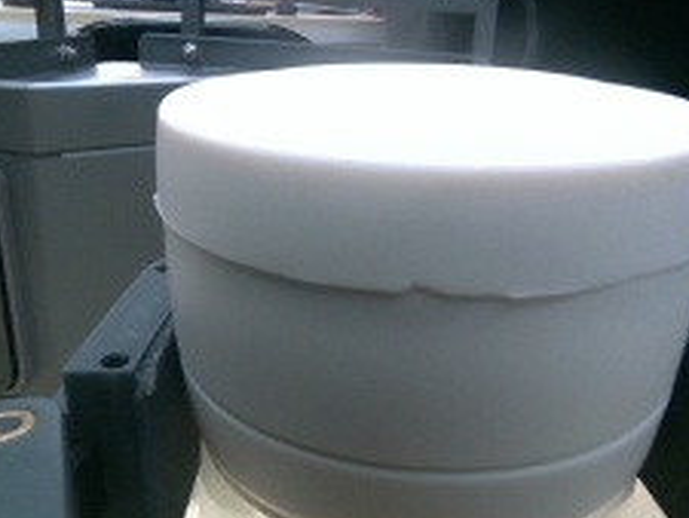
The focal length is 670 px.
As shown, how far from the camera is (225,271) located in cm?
6.3

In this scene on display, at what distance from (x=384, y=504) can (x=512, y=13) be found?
1672mm

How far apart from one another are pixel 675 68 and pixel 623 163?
4.853 feet

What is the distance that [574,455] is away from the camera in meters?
0.065

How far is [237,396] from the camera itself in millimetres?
68

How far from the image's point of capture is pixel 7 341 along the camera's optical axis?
0.695 feet

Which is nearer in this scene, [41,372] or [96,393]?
[96,393]

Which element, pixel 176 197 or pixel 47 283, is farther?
pixel 47 283

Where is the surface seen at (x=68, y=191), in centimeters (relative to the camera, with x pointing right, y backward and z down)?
(-8.4, -20.1, -2.0)

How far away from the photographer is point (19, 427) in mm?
68

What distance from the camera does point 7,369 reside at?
21.6cm

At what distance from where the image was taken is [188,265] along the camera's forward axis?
0.067 m

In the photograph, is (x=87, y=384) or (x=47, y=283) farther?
(x=47, y=283)

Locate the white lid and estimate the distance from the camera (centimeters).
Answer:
(439, 173), 5.2 centimeters

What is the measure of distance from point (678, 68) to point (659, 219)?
1.474 metres

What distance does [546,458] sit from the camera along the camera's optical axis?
2.50 inches

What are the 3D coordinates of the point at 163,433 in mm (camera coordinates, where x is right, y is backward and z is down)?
(-21, -77, 20)
